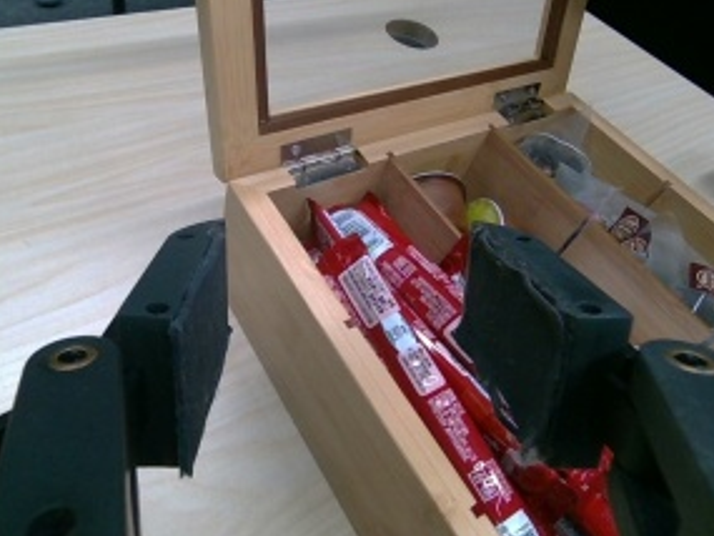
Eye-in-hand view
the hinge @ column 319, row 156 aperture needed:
1.8 cm
